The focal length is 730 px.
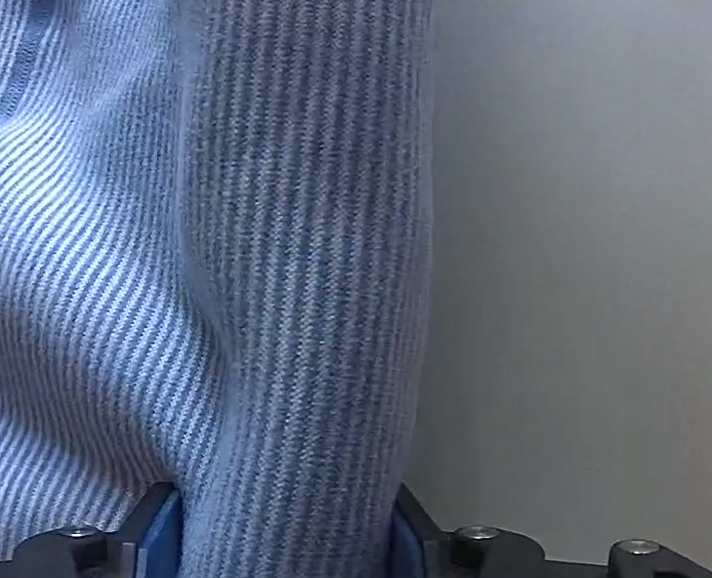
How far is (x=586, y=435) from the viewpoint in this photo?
0.501ft

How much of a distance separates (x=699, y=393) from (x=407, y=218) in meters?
0.081

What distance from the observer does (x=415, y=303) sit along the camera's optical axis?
0.120 meters

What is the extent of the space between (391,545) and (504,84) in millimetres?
112

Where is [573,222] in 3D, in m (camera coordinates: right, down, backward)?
(0.050, -0.015, -0.161)

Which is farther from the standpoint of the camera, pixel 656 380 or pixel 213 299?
pixel 656 380

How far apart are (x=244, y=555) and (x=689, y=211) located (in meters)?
0.120

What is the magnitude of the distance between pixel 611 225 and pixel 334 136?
0.076 meters

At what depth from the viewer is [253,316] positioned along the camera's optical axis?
11.6 cm

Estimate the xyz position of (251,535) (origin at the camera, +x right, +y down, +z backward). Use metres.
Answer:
(-0.017, 0.041, -0.115)

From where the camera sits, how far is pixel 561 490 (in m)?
0.152

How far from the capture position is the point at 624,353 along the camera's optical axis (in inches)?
6.03

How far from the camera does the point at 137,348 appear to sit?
13.4 centimetres

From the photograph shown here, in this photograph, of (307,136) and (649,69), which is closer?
(307,136)

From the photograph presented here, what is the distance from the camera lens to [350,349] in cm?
11.5

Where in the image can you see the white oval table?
(689, 163)

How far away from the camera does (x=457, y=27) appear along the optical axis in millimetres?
179

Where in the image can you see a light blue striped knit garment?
(199, 144)
